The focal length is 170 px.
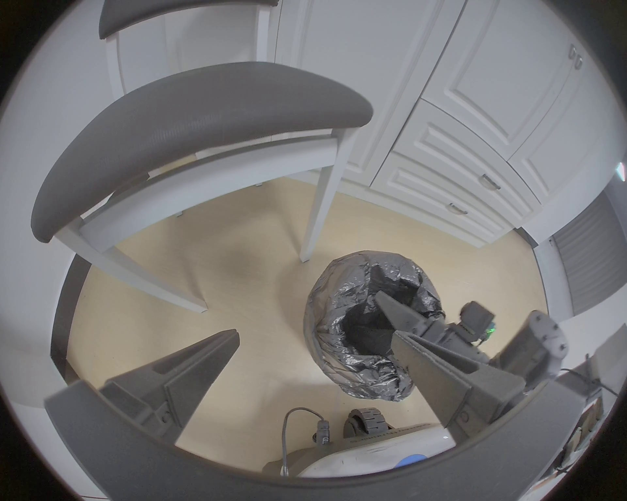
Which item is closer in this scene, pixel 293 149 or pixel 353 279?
pixel 293 149

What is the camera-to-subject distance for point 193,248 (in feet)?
1.56

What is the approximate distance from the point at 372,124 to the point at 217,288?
662 mm

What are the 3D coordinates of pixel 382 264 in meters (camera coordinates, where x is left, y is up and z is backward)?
(-0.122, -0.023, -0.285)

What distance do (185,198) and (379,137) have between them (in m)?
0.54

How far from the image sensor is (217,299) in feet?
1.40

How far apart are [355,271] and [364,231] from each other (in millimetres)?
387

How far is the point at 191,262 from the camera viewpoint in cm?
45.5

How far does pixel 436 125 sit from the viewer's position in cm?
34.7

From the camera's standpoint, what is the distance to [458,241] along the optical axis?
2.381 ft

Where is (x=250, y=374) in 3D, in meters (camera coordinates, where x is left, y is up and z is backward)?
(0.158, -0.314, -0.358)

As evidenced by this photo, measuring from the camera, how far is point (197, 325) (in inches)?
15.06

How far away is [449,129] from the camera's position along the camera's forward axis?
338 mm

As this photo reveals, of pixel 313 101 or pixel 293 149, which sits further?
pixel 293 149

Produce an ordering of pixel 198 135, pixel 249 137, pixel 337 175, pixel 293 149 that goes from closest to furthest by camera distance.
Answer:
pixel 198 135 < pixel 249 137 < pixel 293 149 < pixel 337 175

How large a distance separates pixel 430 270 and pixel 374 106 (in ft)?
2.03

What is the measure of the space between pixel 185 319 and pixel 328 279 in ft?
1.36

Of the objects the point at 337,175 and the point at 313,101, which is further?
the point at 337,175

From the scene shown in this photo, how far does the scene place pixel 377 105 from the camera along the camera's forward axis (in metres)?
0.36

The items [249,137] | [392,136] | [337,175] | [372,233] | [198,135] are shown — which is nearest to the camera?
[198,135]

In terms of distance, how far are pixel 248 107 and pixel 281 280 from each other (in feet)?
1.43

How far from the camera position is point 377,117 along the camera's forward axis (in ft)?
1.29

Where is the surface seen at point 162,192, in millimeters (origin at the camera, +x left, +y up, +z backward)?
(135, 53, -116)
